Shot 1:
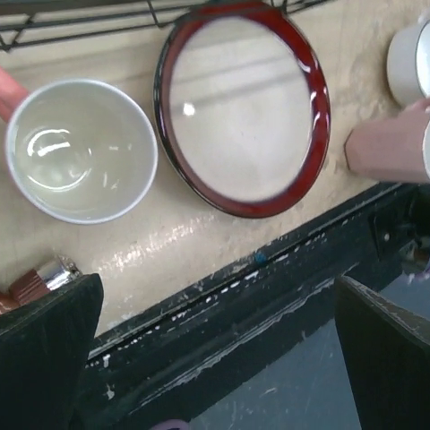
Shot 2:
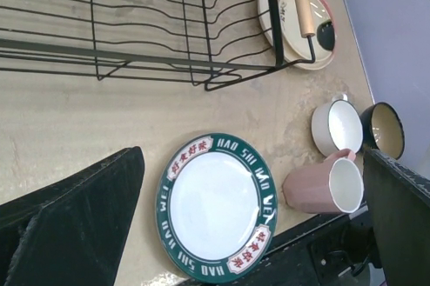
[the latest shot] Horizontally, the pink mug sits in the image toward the right.
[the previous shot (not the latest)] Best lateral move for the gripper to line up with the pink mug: right.
